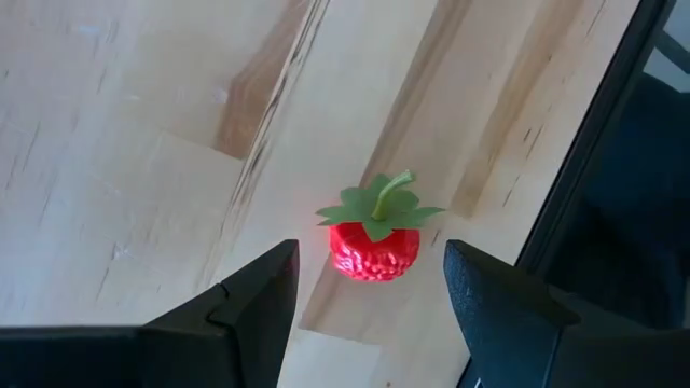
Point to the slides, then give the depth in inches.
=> I can't see the slides here.
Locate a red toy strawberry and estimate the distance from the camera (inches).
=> (373, 248), 5 in
